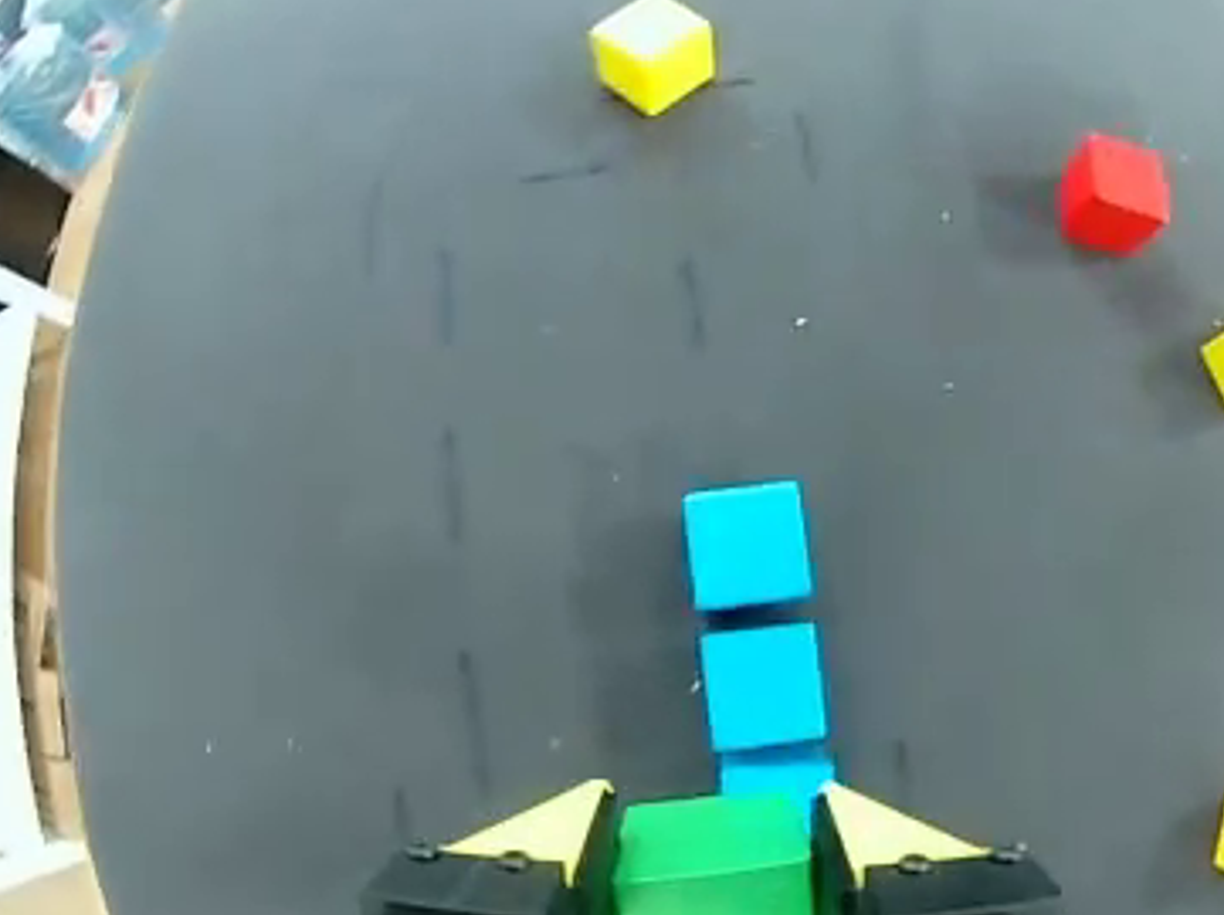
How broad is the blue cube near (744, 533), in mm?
30 millimetres
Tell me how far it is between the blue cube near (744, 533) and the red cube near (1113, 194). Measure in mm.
169 millimetres
